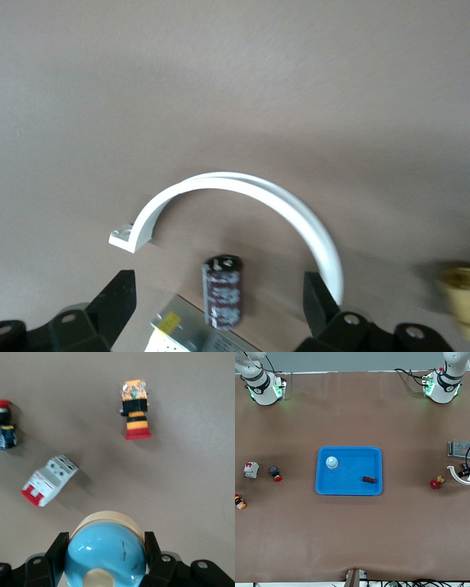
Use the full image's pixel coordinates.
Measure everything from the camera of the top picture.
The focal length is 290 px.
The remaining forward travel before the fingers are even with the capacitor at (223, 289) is 0.037m.
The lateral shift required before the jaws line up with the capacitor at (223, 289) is 0.001m right.
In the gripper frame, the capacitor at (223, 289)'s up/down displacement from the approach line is 0.020m down.
